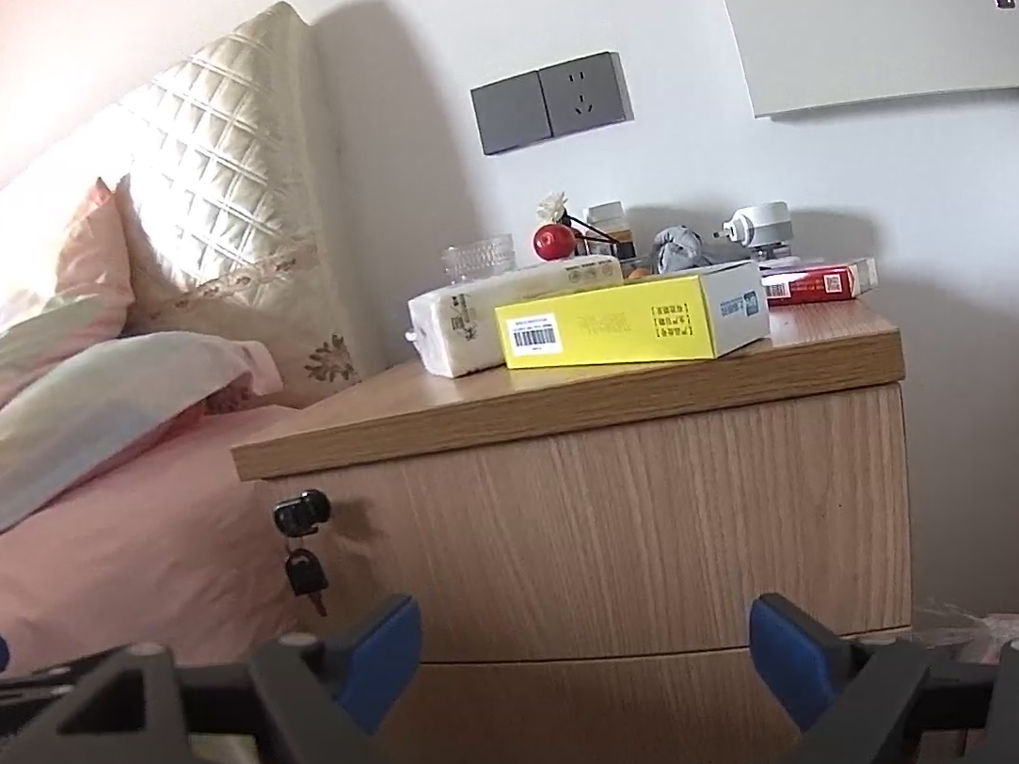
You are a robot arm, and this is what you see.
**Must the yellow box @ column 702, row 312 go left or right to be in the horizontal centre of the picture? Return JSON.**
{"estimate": "left"}

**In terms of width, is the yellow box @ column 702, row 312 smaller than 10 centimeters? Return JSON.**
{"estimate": true}

